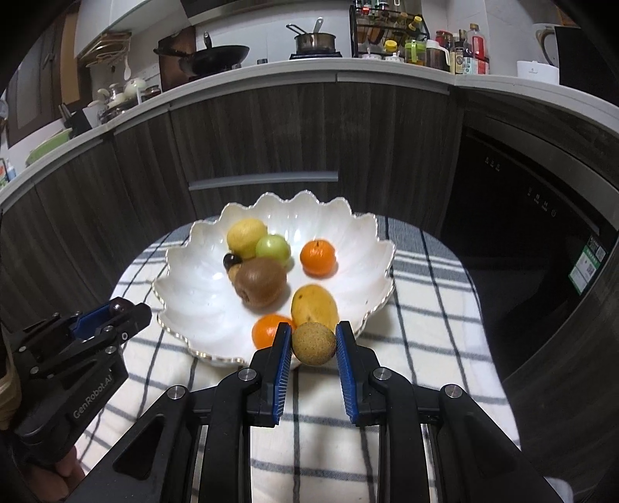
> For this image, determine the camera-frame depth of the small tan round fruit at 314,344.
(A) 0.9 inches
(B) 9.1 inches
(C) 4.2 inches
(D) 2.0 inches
C
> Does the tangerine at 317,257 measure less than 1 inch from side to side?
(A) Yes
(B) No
B
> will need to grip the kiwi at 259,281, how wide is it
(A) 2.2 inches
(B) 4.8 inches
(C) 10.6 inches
A
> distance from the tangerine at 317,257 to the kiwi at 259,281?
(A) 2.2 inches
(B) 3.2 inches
B
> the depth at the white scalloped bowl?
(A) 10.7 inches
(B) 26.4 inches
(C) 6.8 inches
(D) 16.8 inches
A
